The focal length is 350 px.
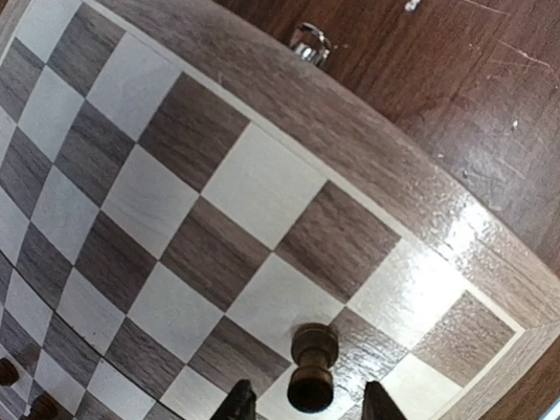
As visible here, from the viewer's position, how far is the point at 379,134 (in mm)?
104

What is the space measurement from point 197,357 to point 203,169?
7.1 cm

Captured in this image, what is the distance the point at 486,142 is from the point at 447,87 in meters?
0.03

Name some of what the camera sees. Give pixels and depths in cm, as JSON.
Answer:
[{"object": "metal clasp", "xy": [312, 41], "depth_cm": 11.1}]

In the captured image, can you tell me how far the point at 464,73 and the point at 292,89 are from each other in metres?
0.07

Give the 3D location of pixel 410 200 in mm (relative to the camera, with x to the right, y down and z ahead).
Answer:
(41, -3, 106)

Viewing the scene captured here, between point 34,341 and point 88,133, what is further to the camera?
point 34,341

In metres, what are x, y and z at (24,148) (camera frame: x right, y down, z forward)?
(-0.112, -0.027, 0.125)

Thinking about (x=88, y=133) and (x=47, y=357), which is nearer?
(x=88, y=133)

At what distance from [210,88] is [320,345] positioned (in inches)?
3.57

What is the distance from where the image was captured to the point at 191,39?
10.9cm

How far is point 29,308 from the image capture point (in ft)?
0.45

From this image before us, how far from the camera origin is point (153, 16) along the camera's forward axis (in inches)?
4.31

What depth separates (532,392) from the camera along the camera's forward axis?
0.13 metres

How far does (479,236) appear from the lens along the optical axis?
0.10 meters

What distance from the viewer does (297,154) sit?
0.11 metres

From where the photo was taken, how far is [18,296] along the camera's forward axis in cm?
13.8
